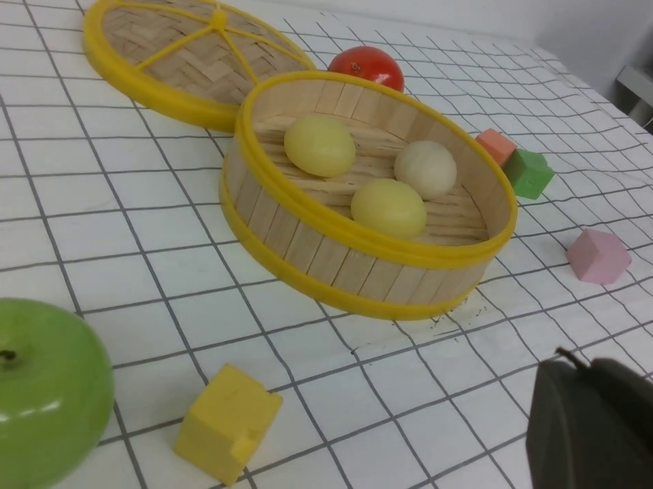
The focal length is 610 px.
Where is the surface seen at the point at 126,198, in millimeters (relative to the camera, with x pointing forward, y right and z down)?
(418, -134, -31)

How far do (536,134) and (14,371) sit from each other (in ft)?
2.283

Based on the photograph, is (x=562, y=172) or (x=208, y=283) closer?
(x=208, y=283)

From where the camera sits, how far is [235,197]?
0.425 m

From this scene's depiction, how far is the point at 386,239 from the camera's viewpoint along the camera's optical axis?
0.379 meters

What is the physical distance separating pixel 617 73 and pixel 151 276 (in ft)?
4.302

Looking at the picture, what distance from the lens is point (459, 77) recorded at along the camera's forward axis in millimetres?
832

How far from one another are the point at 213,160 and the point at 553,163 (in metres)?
0.435

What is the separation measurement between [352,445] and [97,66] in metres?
0.370

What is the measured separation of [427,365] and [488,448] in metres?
0.063

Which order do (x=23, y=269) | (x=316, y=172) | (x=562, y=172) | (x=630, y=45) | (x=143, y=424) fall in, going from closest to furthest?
1. (x=143, y=424)
2. (x=23, y=269)
3. (x=316, y=172)
4. (x=562, y=172)
5. (x=630, y=45)

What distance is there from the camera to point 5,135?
420mm

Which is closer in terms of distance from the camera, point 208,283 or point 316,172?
point 208,283

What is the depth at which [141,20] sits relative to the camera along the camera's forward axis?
0.549 meters

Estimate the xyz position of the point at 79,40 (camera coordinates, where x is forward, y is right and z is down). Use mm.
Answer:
(542, -214, -177)

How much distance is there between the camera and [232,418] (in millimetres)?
286

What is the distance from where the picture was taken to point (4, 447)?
224 millimetres

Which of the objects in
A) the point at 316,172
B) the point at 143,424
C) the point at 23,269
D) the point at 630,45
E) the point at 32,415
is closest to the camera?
the point at 32,415

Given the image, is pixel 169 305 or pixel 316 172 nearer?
pixel 169 305

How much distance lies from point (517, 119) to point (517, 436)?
0.520 m

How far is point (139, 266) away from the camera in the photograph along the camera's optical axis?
14.87 inches

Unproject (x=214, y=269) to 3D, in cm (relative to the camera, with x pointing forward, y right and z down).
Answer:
(39.9, -7.2, 1.6)

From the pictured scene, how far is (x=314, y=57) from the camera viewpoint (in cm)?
70.3
